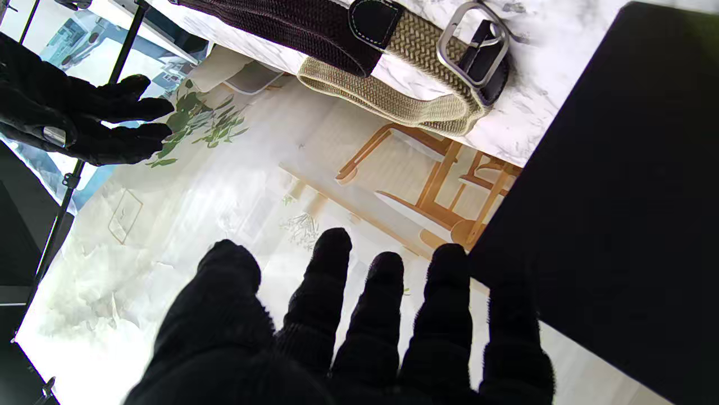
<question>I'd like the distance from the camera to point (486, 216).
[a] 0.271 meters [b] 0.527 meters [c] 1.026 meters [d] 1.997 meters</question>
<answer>b</answer>
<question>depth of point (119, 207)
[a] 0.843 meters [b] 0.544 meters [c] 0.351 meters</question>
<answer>a</answer>
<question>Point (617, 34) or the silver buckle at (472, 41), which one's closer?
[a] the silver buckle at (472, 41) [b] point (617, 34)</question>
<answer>b</answer>
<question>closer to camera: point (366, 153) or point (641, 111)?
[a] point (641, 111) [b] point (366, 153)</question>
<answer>a</answer>
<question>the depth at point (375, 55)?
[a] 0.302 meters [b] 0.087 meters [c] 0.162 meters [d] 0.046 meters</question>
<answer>a</answer>
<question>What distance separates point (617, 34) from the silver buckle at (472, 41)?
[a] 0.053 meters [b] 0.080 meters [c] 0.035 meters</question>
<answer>b</answer>
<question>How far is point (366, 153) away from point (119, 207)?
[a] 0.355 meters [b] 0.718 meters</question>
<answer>b</answer>
